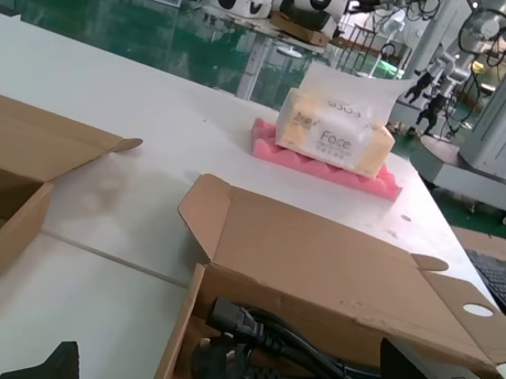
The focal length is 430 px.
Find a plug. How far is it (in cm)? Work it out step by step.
Pixel: (218, 359)
Opposite edges: (191, 365), (247, 365)
Size in the image = 247 - 191 = 56 px
Physical size ≈ 3.7 cm
Depth = focal length × physical size / size in the image = 430 × 3.7 / 56 = 28.4 cm
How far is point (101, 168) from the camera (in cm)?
49.6
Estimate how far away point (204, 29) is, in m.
5.454
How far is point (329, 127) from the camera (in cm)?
60.8
